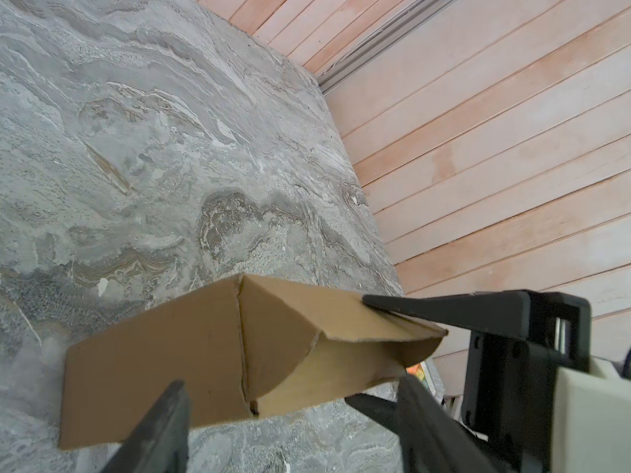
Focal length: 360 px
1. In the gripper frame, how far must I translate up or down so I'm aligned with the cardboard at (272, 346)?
0.022 meters down
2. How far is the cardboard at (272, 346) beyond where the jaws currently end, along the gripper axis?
0.033 meters
